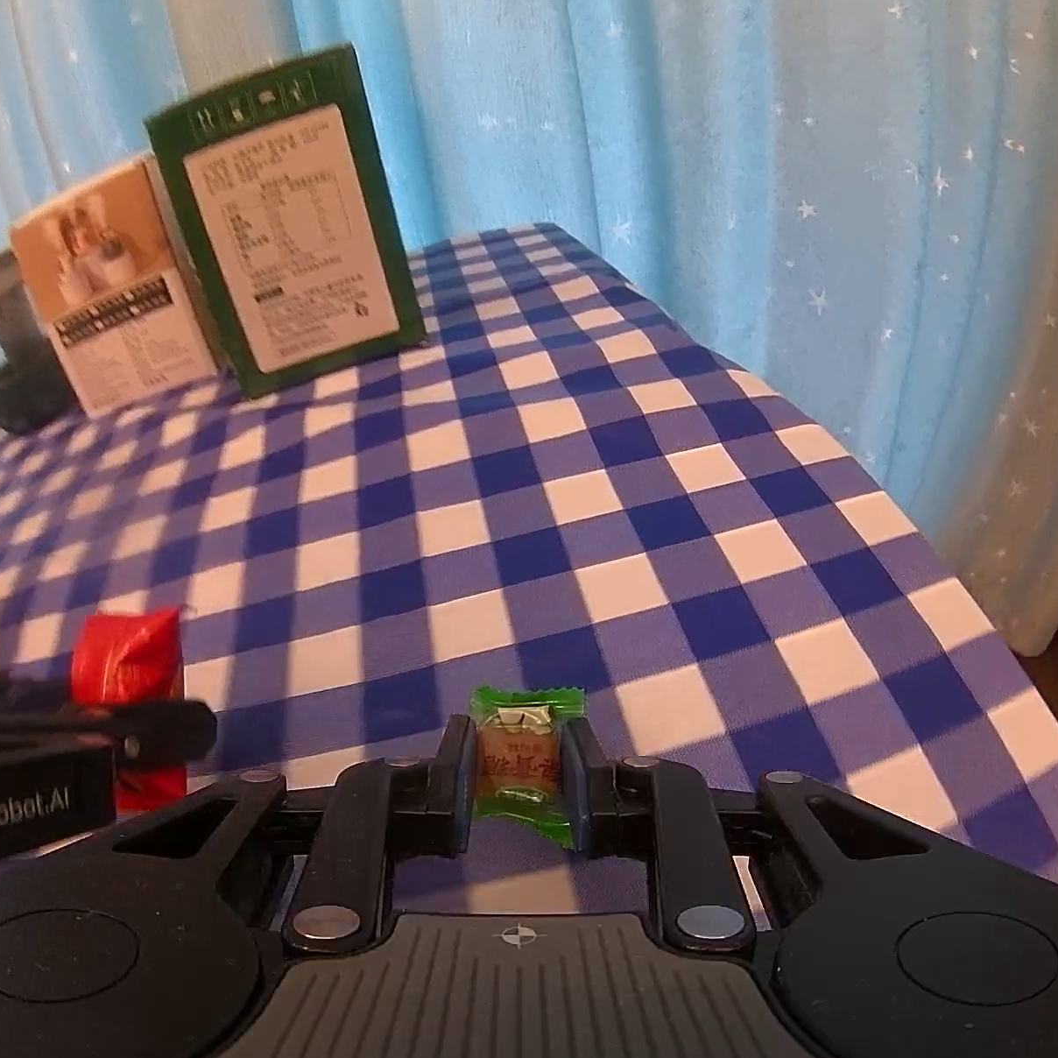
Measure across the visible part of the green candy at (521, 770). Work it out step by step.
Physical span ≈ 2.7 cm
Endpoints: (517, 820), (528, 691)
Span in pixels = √((528 − 517)² + (820 − 691)²) = 129 px
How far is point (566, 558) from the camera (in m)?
0.249
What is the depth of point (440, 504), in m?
0.283
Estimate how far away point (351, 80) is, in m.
0.277
